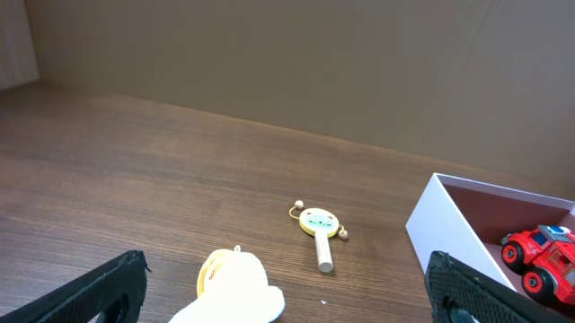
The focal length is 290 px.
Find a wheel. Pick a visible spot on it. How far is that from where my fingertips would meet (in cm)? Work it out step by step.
Where the fingertips would meet: at (286, 265), depth: about 9.5 cm
Wheel: at (512, 251), depth: about 36.9 cm
Ahead = object depth - fingertip depth = 36.9 - 9.5 = 27.4 cm
Right of the fingertips: about 28.6 cm
Down from the fingertips: about 8.1 cm
Distance = sqrt(ahead^2 + right^2 + down^2) = sqrt(27.4^2 + 28.6^2 + 8.1^2) = 40.4 cm
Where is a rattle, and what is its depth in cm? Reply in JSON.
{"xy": [320, 225], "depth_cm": 35.6}
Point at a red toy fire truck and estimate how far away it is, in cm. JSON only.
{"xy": [537, 251], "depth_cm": 33.8}
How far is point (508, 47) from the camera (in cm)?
51.6
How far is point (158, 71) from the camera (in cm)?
58.4
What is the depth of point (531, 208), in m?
0.366
